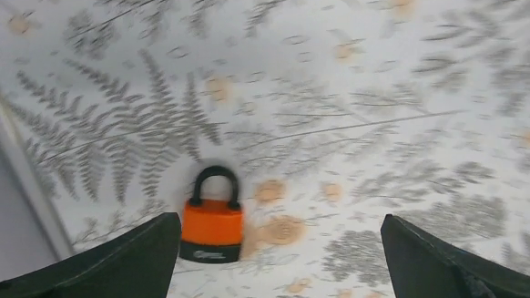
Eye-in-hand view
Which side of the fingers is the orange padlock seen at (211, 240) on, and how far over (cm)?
My estimate is 4.9 cm to the left.
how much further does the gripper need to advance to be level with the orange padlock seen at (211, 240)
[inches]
Approx. 1.7 in.
